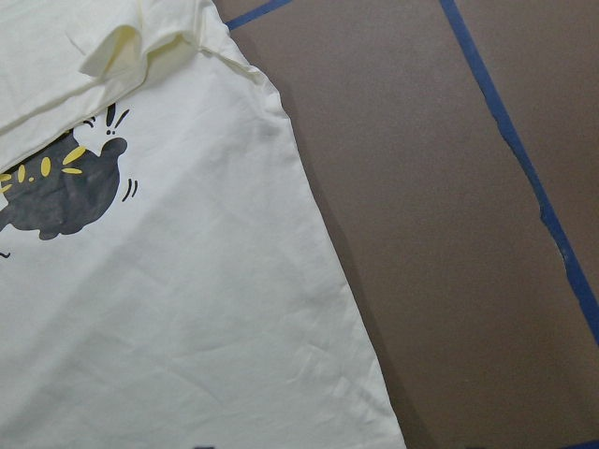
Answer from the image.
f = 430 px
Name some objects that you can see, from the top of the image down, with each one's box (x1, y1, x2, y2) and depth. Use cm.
blue tape: [439, 0, 599, 345], 33.0 cm
white t-shirt: [0, 0, 404, 449], 35.6 cm

